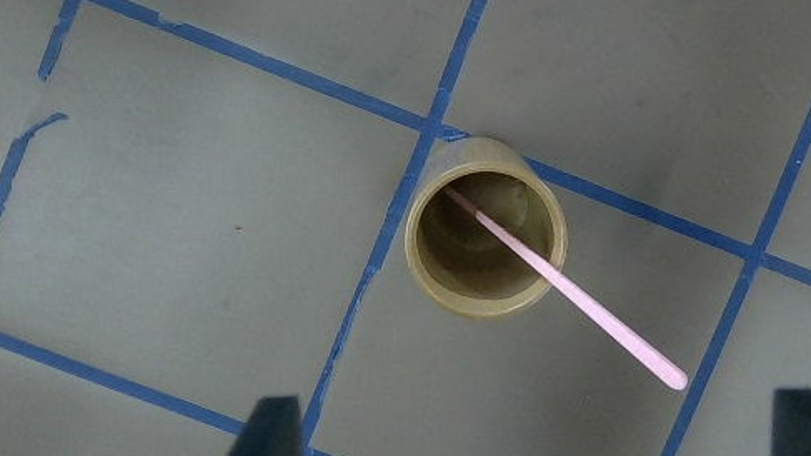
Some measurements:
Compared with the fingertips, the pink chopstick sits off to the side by 5.4 centimetres to the right.
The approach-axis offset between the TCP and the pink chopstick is 17.3 centimetres.
